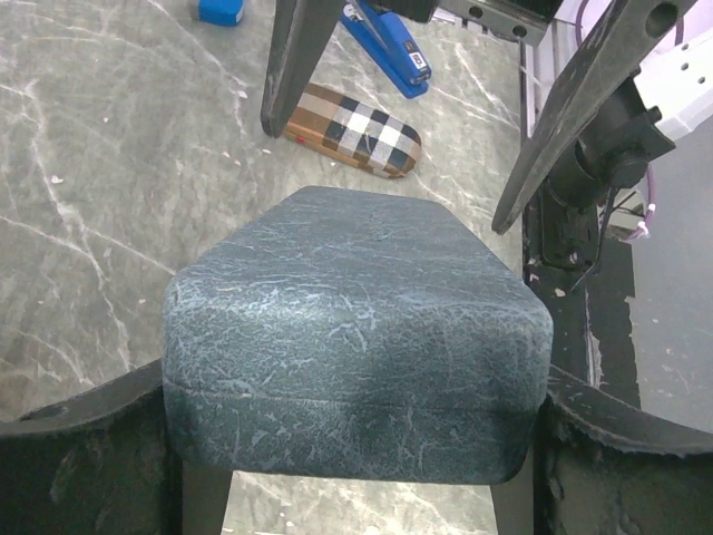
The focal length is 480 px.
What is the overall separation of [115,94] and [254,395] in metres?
0.505

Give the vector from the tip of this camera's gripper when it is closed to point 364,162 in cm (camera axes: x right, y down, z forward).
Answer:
(0.6, -12.4, 33.5)

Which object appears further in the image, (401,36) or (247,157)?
(401,36)

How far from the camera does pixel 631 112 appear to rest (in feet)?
1.313

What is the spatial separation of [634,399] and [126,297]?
18.72 inches

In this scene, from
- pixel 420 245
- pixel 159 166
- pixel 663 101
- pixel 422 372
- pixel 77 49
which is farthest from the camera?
pixel 77 49

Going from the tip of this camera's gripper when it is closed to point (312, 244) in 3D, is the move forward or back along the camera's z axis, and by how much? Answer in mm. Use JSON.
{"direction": "back", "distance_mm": 43}

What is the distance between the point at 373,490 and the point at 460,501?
0.074 metres

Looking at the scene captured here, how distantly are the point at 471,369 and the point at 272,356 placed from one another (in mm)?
32

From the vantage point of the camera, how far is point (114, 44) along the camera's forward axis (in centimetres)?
51.3

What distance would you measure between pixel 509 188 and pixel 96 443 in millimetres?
148

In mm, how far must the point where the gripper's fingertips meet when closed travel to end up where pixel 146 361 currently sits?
305

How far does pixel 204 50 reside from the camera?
0.531m

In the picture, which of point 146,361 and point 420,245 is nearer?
point 420,245

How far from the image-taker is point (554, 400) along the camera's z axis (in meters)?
0.083

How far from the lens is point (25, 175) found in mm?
440

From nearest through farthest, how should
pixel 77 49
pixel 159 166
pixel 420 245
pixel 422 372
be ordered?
pixel 422 372 → pixel 420 245 → pixel 159 166 → pixel 77 49

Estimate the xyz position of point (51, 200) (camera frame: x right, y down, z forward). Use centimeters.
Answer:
(-26.7, -5.9, 43.5)

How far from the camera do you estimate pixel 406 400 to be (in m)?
0.078

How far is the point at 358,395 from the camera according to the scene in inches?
3.07

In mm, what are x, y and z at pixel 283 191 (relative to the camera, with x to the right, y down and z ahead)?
(-71, -75, 479)

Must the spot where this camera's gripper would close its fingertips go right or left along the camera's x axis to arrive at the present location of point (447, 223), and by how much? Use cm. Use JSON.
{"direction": "right", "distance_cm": 2.4}

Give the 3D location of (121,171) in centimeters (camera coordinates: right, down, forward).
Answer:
(-21.7, -8.9, 45.8)

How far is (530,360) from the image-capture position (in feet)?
0.250

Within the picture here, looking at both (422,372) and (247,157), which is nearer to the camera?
(422,372)

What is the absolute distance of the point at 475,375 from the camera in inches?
3.02

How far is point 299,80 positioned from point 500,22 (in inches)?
3.51
